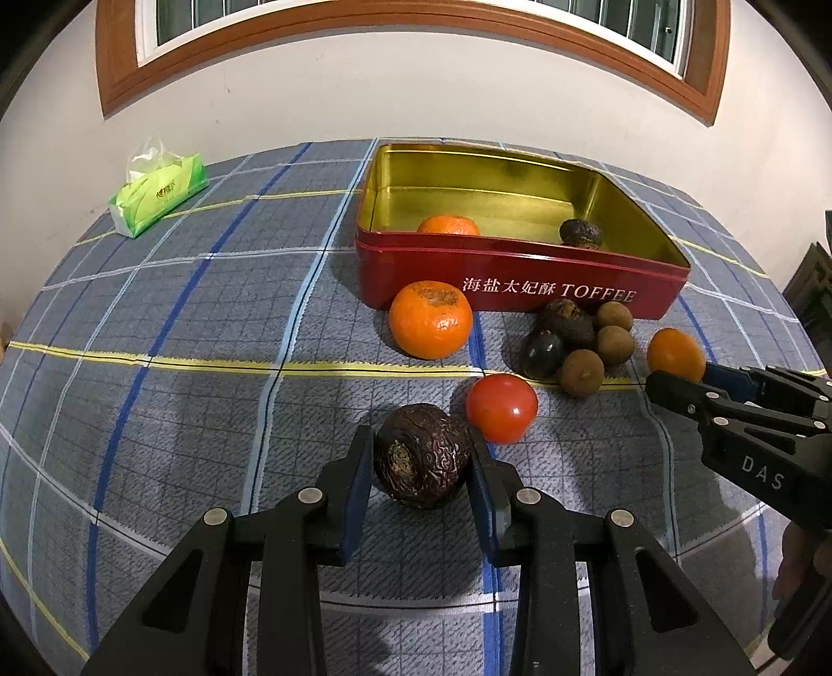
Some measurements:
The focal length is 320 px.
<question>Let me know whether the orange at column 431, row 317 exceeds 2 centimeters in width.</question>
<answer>Yes.</answer>
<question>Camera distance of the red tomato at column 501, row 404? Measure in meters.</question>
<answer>Roughly 0.125 meters.</answer>
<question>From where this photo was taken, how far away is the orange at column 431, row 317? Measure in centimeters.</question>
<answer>It's about 14.8 centimeters away.</answer>
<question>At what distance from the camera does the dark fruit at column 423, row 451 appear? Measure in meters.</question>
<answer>About 0.099 meters.</answer>
